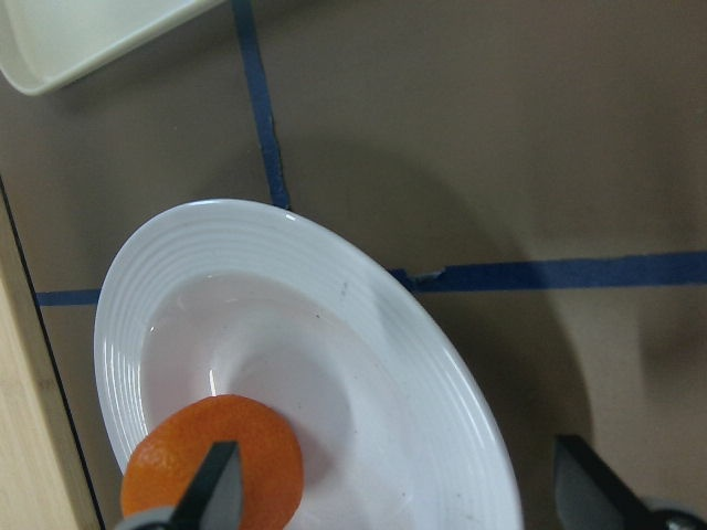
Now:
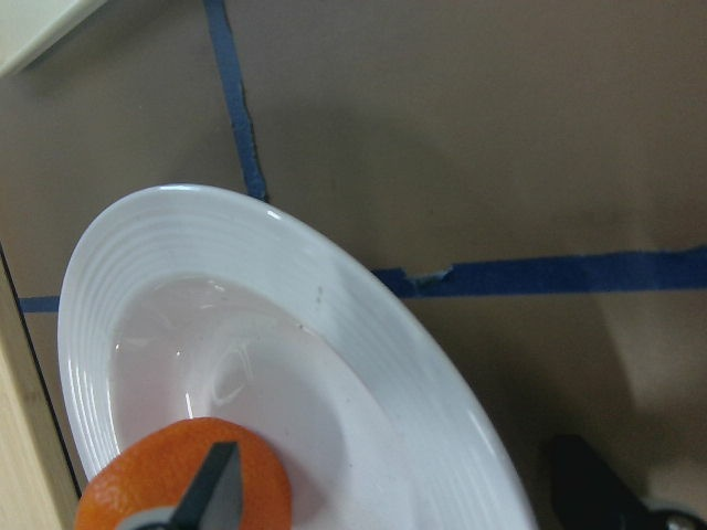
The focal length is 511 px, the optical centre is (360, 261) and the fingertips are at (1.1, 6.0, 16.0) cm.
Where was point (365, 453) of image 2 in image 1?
[369, 420]
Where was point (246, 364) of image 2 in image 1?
[265, 348]
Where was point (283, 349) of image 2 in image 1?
[300, 334]
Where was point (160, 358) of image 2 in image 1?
[188, 344]
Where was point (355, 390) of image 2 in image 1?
[363, 368]
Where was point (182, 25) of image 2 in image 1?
[218, 65]
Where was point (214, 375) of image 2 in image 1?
[236, 358]
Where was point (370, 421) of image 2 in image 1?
[375, 393]
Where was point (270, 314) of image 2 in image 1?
[290, 305]
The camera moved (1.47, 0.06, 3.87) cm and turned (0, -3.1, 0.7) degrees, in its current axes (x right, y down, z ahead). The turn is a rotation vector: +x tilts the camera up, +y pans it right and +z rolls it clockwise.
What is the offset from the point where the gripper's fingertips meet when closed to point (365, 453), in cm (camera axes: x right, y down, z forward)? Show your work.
In image 1: (369, 420)
Lens distortion: small
Corrected for the turn = (369, 420) rotated by (0, 3.1, -0.7) degrees = (399, 420)
Parallax in x = 399 - 365 = 34 px
Pixels from centre = 399 - 360 = 39 px
Depth = (focal length · move right - pixels from centre · move ahead) / parallax = (511 · 1.47 - 39 · 3.87) / 34 = (751.17 - 150.93) / 34 = 600.24 / 34 = 17.7 cm
Right of the camera = (x - centre x) · depth / focal length = (365 - 360) · 17.7 / 511 = 0.2 cm
Down from the camera = (y - centre y) · depth / focal length = (453 - 261) · 17.7 / 511 = 6.7 cm
From the fingertips = (right, down, depth) - fingertips = (0.2, 6.7, 17.7) - (1.1, 6.0, 16.0) = (-0.9, 0.7, 1.7) cm
Would the fingertips close on that exact spot? no
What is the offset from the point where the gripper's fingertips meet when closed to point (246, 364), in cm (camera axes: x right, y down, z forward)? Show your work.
In image 1: (265, 348)
Lens distortion: small
Corrected for the turn = (265, 348) rotated by (0, 3.1, -0.7) degrees = (294, 348)
Parallax in x = 294 - 246 = 48 px
Pixels from centre = 294 - 360 = -66 px
Depth = (focal length · move right - pixels from centre · move ahead) / parallax = (511 · 1.47 - (-66) · 3.87) / 48 = (751.17 - (-255.42)) / 48 = 1006.59 / 48 = 21.0 cm
Right of the camera = (x - centre x) · depth / focal length = (246 - 360) · 21.0 / 511 = -4.7 cm
Down from the camera = (y - centre y) · depth / focal length = (364 - 261) · 21.0 / 511 = 4.2 cm
From the fingertips = (right, down, depth) - fingertips = (-4.7, 4.2, 21.0) - (1.1, 6.0, 16.0) = (-5.8, -1.8, 5.0) cm
Would the fingertips close on that exact spot? no
